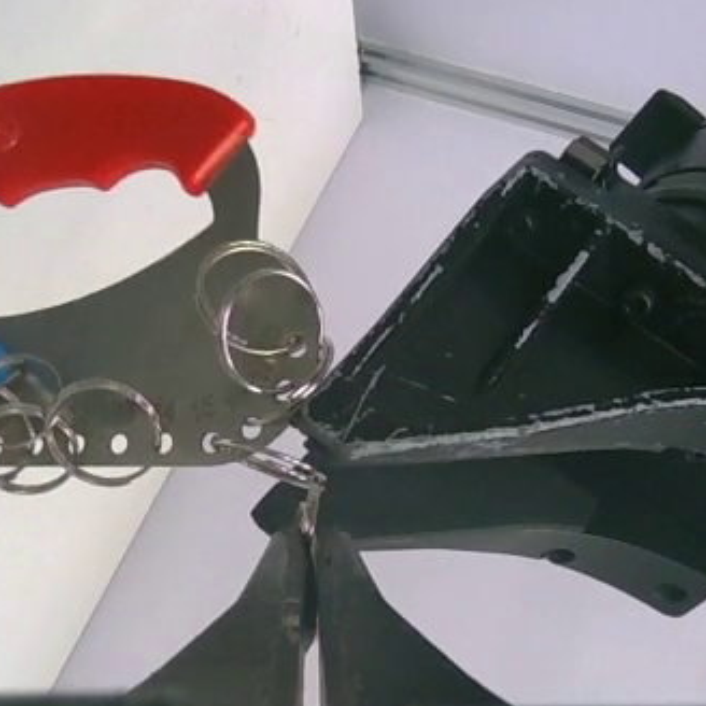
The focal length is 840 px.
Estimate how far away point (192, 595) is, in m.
0.771
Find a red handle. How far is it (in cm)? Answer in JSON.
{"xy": [11, 143], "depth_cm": 16.3}
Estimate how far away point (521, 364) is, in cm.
16.8
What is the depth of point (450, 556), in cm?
75.3
